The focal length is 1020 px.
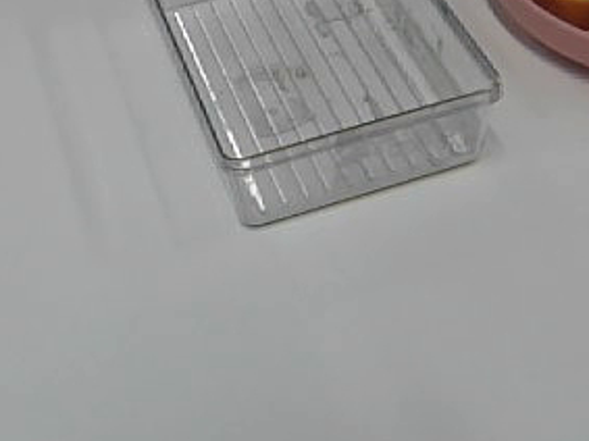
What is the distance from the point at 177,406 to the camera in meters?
0.413

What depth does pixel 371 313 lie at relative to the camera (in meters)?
0.438

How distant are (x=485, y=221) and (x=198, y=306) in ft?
0.448

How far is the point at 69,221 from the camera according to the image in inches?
18.99

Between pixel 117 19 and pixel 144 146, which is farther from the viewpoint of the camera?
pixel 117 19

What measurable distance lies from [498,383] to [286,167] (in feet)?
0.427

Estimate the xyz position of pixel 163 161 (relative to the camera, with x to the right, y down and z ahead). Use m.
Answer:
(-0.064, -0.029, 0.506)

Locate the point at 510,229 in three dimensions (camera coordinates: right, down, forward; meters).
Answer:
(0.099, 0.004, 0.465)

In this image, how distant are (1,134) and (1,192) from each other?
0.041 metres

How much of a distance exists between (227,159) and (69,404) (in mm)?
120

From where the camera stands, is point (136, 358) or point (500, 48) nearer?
point (136, 358)

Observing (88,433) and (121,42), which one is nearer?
(88,433)

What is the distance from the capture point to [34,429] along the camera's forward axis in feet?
1.345

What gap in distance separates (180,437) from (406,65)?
0.241 m

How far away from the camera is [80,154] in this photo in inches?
20.12

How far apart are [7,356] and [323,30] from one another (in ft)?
0.818

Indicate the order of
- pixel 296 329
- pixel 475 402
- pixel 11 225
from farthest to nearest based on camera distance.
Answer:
pixel 11 225
pixel 296 329
pixel 475 402

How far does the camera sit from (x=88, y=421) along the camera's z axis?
41.1 centimetres

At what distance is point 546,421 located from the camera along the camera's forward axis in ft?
1.310

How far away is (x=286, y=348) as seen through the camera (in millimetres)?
428

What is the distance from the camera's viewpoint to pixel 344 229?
0.471 metres

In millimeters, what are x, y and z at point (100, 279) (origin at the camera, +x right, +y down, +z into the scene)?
(-86, 26, 458)

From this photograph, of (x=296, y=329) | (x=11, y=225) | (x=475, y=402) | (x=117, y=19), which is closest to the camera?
(x=475, y=402)
